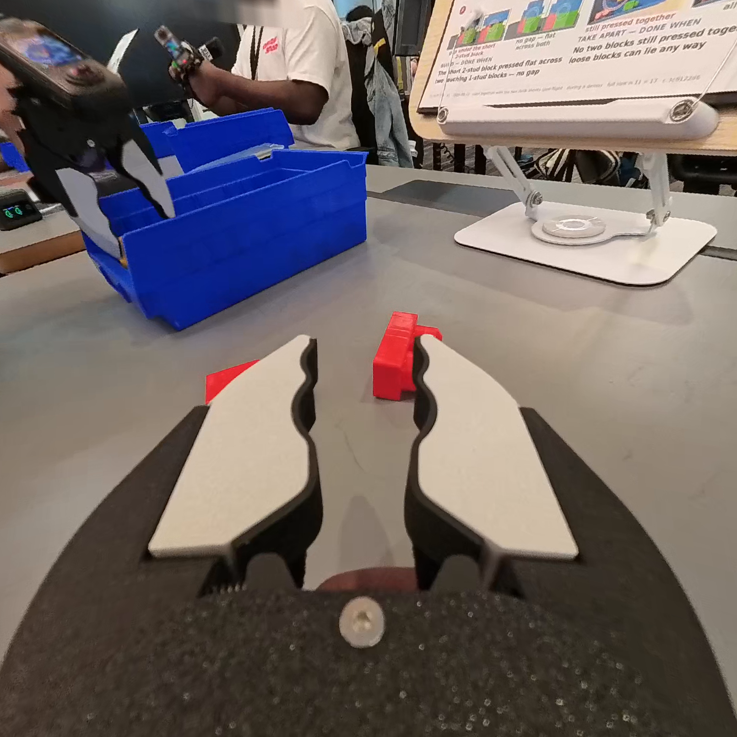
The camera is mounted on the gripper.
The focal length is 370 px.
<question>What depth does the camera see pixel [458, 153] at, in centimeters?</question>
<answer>The camera is 290.5 cm from pixel [458, 153].</answer>
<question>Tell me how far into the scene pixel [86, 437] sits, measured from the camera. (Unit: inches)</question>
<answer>Depth: 10.5 in.</answer>
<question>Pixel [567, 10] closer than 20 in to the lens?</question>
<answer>Yes</answer>
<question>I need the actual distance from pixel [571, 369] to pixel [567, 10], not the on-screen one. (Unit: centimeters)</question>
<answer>approx 27.8 cm</answer>
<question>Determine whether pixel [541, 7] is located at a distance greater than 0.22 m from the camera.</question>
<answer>Yes</answer>
